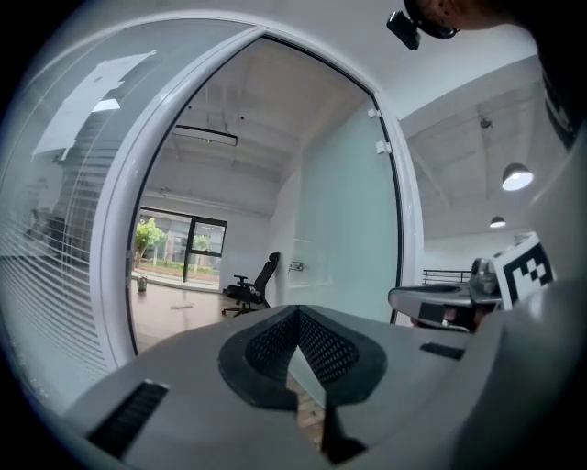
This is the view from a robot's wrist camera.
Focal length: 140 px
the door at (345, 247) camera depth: 82.6 centimeters.
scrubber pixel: Scrubber not found.
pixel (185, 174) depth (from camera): 284.6 centimeters.
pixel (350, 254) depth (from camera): 77.9 centimeters.
